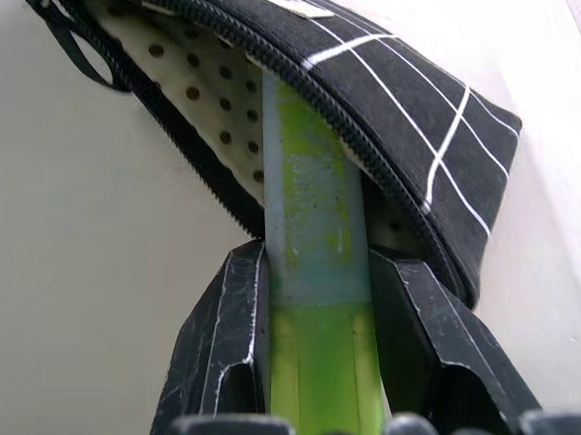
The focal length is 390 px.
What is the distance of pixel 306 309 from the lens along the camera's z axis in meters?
0.087

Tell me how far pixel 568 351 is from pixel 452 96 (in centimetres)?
11.8

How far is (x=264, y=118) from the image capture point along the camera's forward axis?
9.6 cm

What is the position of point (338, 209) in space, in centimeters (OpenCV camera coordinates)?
(1.1, -0.2, 9.1)

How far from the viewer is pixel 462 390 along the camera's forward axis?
0.059 metres

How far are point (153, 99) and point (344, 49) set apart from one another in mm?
57

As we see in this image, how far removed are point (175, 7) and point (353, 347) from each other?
0.081 m

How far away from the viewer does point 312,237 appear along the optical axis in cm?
9.0

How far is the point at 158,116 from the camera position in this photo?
0.380ft

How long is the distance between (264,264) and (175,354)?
0.101 feet

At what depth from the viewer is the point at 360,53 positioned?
4.10 inches

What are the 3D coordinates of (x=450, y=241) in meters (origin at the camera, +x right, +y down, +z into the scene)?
(0.037, 0.006, 0.090)

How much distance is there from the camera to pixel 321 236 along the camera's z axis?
90mm

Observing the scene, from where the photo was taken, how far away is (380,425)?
0.083m

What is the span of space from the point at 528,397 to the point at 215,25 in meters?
0.085

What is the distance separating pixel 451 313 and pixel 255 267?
3.9 cm

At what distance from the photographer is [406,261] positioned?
8.2cm

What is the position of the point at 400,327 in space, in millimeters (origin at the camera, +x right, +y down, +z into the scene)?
(20, 20, 71)

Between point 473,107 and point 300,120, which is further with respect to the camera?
point 473,107

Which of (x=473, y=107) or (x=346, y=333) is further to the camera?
(x=473, y=107)
